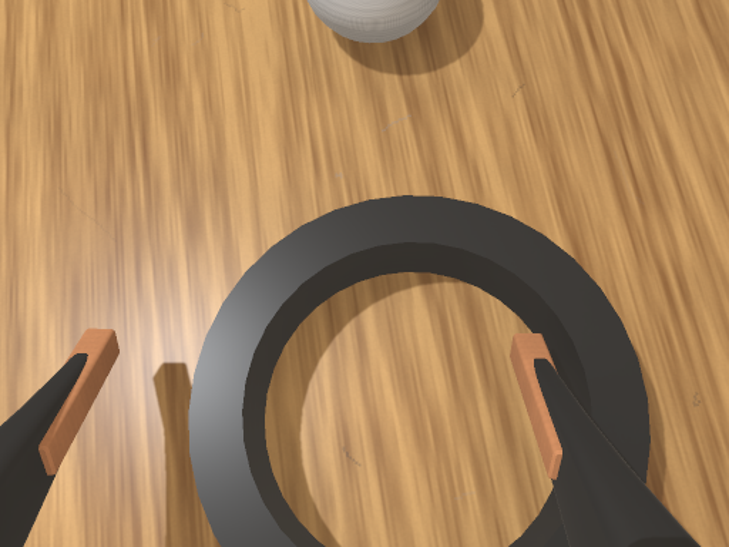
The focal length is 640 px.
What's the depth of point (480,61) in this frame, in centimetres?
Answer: 19.1 cm
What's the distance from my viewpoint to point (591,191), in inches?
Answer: 6.9 in
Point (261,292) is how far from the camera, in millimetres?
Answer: 148 mm
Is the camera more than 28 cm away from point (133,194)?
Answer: No
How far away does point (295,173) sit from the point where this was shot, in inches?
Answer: 7.2 in
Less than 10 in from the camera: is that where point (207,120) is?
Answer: Yes
